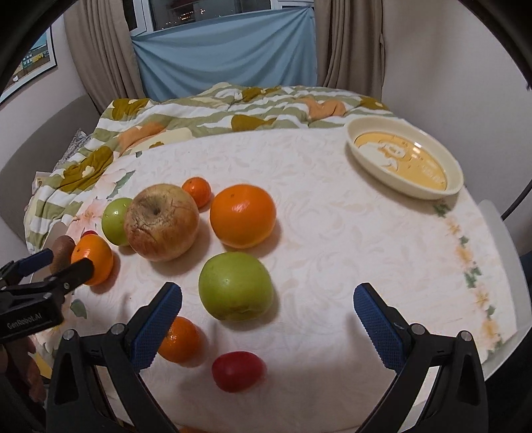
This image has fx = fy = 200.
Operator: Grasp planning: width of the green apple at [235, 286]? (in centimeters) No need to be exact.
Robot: 5 cm
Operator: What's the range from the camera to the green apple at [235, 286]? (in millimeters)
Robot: 119 mm
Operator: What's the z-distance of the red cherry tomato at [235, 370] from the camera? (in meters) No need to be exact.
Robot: 0.11 m
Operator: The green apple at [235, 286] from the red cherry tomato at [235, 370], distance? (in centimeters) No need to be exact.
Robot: 6 cm
